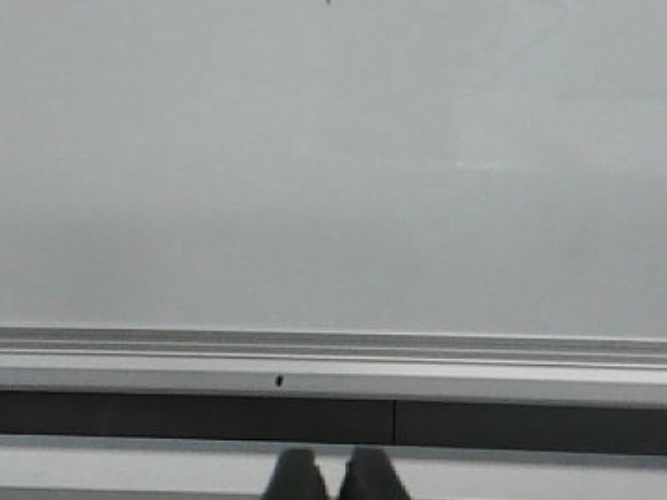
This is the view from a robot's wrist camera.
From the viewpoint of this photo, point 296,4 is 0.25 meters away.
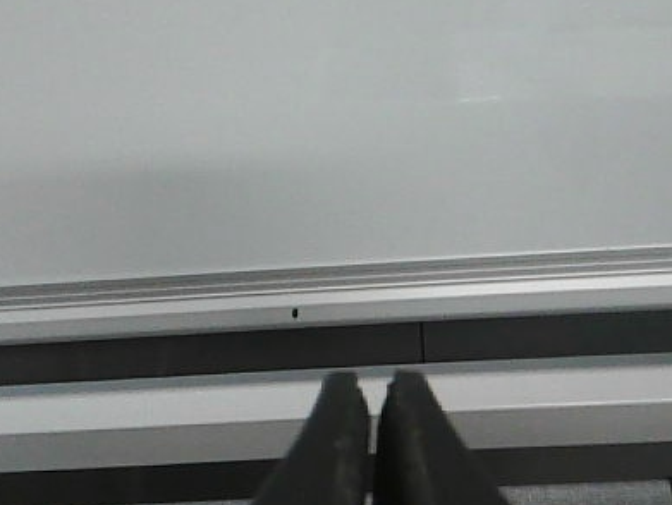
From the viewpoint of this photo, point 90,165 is 0.24 meters away.
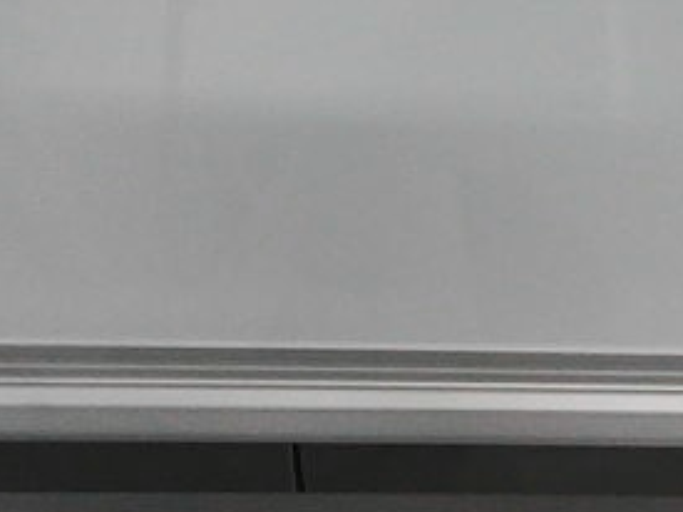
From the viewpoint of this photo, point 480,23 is 0.22 meters away.
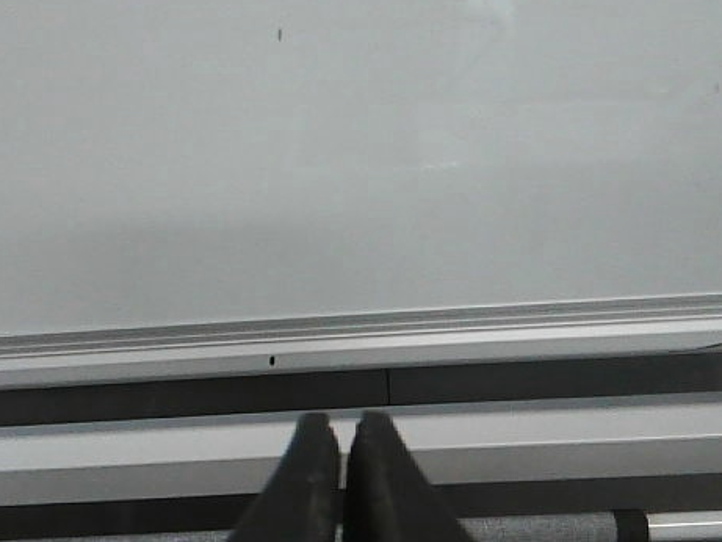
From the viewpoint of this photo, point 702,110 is 0.25 meters away.
